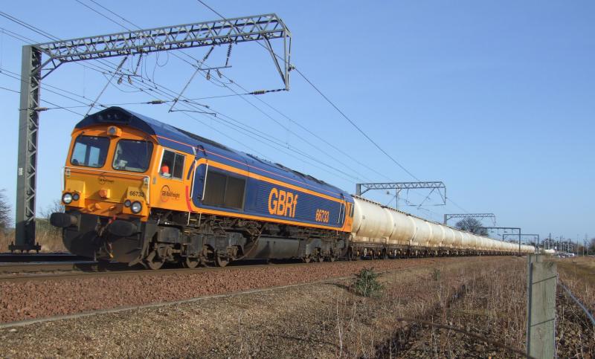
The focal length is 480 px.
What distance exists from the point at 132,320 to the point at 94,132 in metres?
6.42

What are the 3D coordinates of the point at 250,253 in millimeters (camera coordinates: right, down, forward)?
(-1558, 2453, 15703)

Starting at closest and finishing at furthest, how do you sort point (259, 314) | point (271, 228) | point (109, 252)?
point (259, 314), point (109, 252), point (271, 228)

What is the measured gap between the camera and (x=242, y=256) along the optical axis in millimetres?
15852

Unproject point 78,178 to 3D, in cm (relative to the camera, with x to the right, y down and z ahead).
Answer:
(-531, -4, 1155)

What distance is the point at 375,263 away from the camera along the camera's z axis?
2366 centimetres

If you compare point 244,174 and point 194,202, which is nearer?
point 194,202

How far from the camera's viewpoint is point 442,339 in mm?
7855

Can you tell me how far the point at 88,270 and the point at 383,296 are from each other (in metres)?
7.60

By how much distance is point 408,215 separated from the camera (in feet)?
116

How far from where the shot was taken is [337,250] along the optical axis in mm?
23250

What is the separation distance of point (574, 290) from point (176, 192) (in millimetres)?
13587

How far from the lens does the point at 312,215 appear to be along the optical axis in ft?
66.0

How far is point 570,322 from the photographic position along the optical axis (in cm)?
980

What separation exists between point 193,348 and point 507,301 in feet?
27.6

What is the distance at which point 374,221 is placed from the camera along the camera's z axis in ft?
90.8

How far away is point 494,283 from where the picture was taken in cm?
1585

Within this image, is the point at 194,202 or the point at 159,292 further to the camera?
the point at 194,202

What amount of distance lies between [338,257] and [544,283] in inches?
765

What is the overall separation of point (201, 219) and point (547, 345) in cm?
981

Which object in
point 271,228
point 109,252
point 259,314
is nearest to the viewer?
point 259,314

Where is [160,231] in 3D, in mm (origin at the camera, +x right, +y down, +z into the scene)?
(-3238, 1229, 11234)
